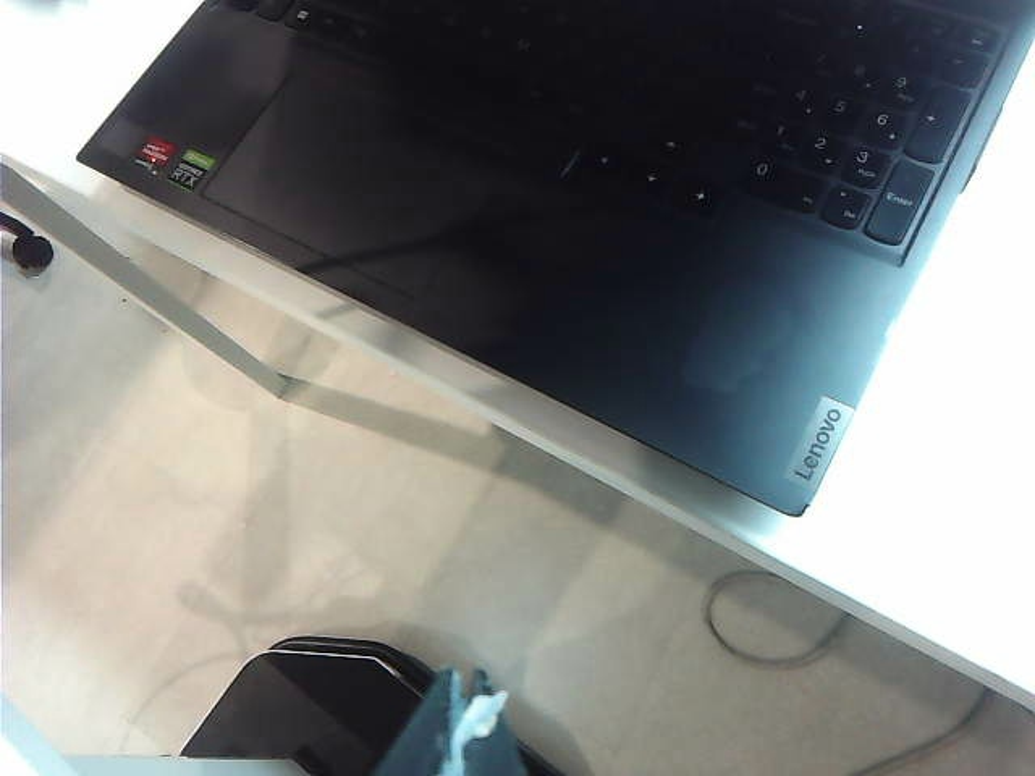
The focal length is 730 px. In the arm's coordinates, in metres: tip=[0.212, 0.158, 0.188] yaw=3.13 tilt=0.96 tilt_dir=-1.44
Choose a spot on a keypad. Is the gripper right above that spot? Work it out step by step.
Keypad: pixel (841, 146)
Spot straight below the gripper: (664, 698)
Error right in the image: about 0.097 m
Error up in the image: about 0.192 m
Image right, in the arm's axes = (cos(yaw), sin(yaw)) = (cos(3.13), sin(3.13)) = (-1.000, 0.012)
Image up, in the arm's axes = (-sin(yaw), cos(yaw)) = (-0.012, -1.000)
Move = error right * image right + error up * image up = 0.097 * (-1.000, 0.012) + 0.192 * (-0.012, -1.000) = (-0.099, -0.191) m
Goal = tip + move = (0.212, 0.158) + (-0.099, -0.191) = (0.113, -0.033) m
Distance to move = sqrt((-0.099)^2 + (-0.191)^2) = 0.215 m
Lined up (within 0.02 m)? 0.215 >= 0.02, so no
